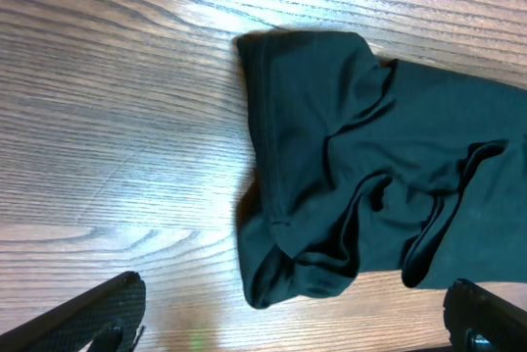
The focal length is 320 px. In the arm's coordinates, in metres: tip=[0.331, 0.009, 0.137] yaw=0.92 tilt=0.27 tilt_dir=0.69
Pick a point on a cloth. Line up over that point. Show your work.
Cloth: at (434, 170)
Going straight down, the gripper lands at: (239, 122)
Error right in the image ≈ 0.166 m
Error up in the image ≈ -0.057 m
Image right, in the arm's axes = (cos(yaw), sin(yaw)) = (cos(0.92), sin(0.92)) = (0.606, 0.796)
Image up, in the arm's axes = (-sin(yaw), cos(yaw)) = (-0.796, 0.606)
Move = error right × image right + error up × image up = 0.166 × (0.606, 0.796) + (-0.057) × (-0.796, 0.606) = (0.146, 0.098) m
New position = tip + move = (0.331, 0.009) + (0.146, 0.098) = (0.477, 0.107) m
Length of the move = √(0.146² + 0.098²) = 0.176 m
Lined up before the move (within 0.02 m)? 0.176 ≥ 0.02, so no
